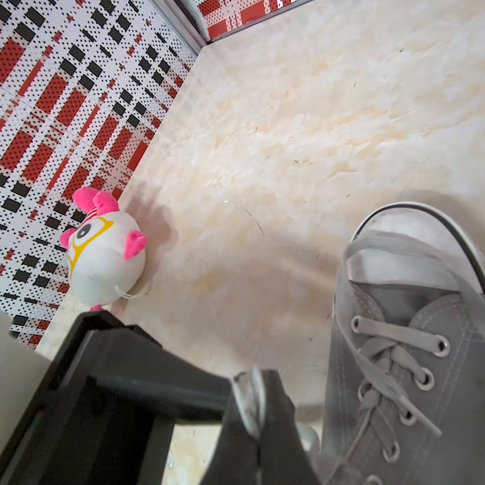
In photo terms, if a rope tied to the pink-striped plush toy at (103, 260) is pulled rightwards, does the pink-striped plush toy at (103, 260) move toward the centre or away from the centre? toward the centre
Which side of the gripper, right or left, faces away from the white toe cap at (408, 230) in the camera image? left
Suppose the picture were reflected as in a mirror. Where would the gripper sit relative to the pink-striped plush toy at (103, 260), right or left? left
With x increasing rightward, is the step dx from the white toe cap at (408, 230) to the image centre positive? no
